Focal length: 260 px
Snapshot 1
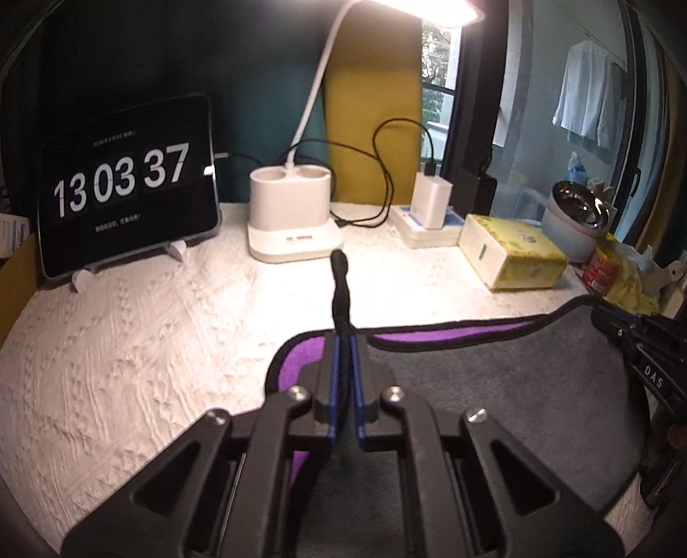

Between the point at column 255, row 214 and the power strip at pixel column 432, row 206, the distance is 199 mm.
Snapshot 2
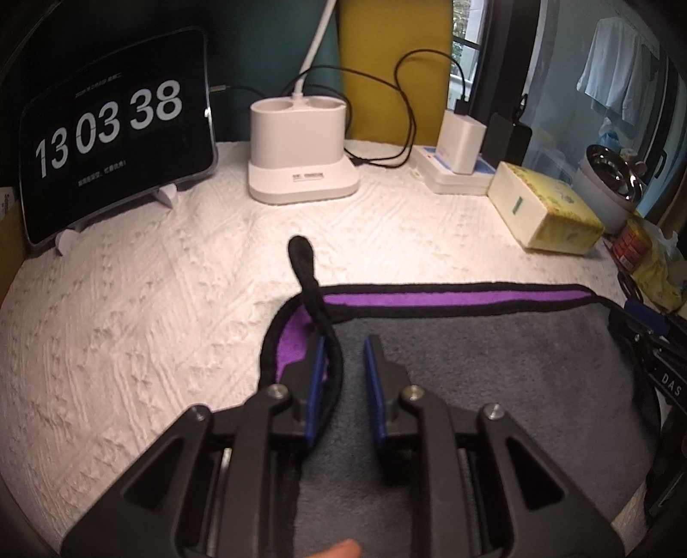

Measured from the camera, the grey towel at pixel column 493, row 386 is 113 mm away.
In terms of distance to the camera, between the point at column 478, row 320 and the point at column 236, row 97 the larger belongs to the point at column 236, row 97.
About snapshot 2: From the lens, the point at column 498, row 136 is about 238 mm away.
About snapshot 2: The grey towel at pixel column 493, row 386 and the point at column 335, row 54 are 307 mm apart.
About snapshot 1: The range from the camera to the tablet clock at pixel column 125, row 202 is 207 mm.
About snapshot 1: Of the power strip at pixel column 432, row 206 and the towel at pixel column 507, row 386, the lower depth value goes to the towel.
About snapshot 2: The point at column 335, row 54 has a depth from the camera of 195 mm.
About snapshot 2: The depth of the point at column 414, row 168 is 278 mm.
